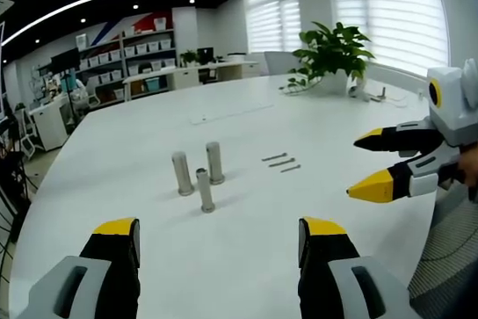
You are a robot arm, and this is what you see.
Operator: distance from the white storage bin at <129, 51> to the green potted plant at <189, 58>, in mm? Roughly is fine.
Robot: Approximately 2165 millimeters.
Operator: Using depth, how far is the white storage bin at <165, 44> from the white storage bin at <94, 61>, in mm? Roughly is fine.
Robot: Approximately 1981 millimeters.
